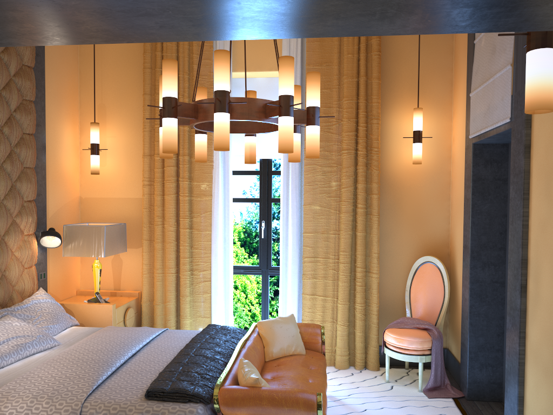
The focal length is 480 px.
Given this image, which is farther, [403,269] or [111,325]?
[403,269]

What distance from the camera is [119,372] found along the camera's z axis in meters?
3.14

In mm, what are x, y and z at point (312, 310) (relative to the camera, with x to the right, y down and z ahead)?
(368, 938, 4837)

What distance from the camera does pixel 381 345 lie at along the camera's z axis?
16.1 ft

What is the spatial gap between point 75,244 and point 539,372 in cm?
387

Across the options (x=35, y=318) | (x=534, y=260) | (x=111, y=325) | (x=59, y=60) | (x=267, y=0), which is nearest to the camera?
(x=267, y=0)

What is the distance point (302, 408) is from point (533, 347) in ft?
4.66

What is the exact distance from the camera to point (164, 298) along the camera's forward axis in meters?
4.94

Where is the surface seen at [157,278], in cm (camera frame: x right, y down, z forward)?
(-122, 62, 491)

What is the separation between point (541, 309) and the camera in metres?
2.73

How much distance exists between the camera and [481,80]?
3709mm

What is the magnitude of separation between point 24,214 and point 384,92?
354cm

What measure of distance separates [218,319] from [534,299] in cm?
303

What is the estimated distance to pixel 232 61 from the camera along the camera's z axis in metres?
4.97

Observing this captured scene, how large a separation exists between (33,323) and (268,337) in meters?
1.89

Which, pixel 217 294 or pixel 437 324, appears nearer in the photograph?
pixel 437 324

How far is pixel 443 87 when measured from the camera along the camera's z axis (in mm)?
4751

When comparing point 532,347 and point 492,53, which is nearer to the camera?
point 532,347

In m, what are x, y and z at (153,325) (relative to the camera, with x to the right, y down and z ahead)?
(-1.29, 1.13, 5.02)

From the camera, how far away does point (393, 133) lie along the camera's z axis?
190 inches

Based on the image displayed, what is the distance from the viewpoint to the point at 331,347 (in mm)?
4819

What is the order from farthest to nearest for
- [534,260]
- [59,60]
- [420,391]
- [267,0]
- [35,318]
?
1. [59,60]
2. [420,391]
3. [35,318]
4. [534,260]
5. [267,0]

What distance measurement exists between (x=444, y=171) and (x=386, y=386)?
84.5 inches
